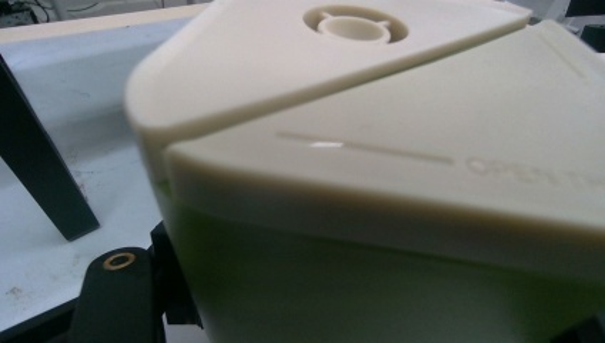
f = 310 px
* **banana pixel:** not in the image
* **pixel of the black leg:** column 39, row 172
* **depth of the spot at column 109, row 89:** 244 mm
* **Euclidean distance the spot at column 86, row 129 to the spot at column 90, row 183:** 53 mm
